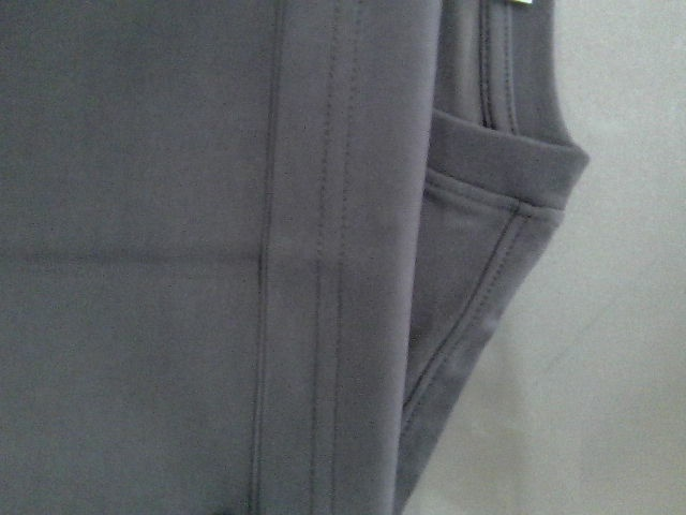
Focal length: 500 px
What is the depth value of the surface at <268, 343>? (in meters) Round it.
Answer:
Maybe 0.14 m.
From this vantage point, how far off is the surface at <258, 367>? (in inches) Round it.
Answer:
It's 5 in away.
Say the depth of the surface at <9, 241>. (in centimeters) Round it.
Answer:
The camera is 13 cm from the surface at <9, 241>.
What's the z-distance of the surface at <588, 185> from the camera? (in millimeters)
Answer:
About 155 mm.
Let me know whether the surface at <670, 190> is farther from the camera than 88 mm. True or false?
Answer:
true
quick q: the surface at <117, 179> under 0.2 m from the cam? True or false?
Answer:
true
